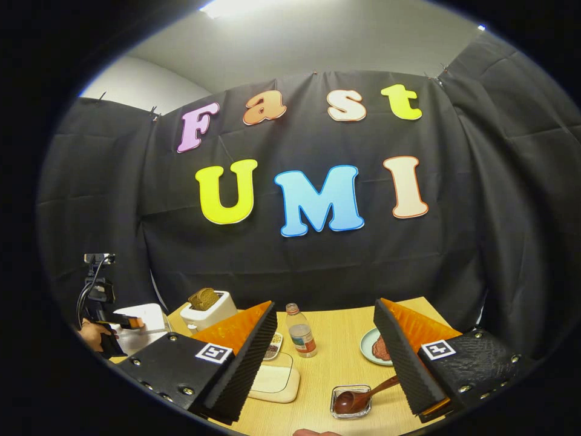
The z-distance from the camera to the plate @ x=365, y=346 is 420 millimetres.
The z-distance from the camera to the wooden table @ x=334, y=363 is 394 millimetres.
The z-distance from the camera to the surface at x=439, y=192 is 686 millimetres.
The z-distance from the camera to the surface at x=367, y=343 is 436 millimetres.
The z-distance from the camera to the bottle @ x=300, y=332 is 426 millimetres.
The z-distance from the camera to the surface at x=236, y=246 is 887 millimetres.
